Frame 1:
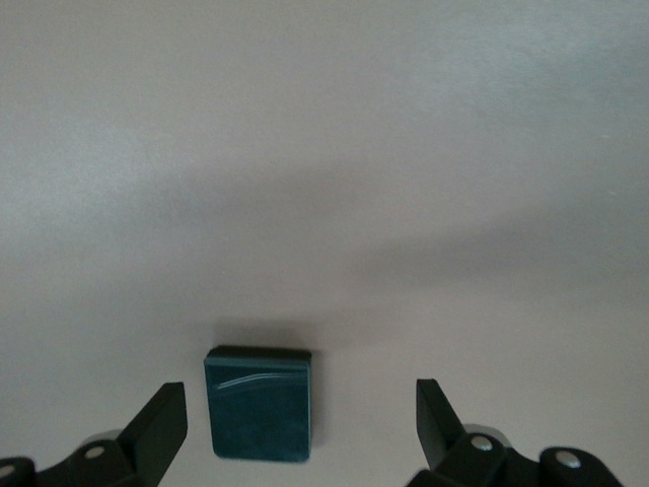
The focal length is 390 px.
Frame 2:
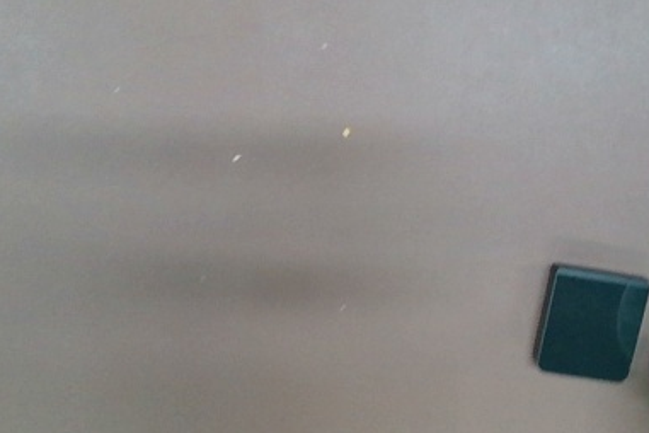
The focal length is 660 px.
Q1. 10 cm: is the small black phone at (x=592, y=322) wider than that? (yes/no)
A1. no

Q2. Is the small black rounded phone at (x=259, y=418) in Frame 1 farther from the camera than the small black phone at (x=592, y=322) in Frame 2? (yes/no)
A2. no

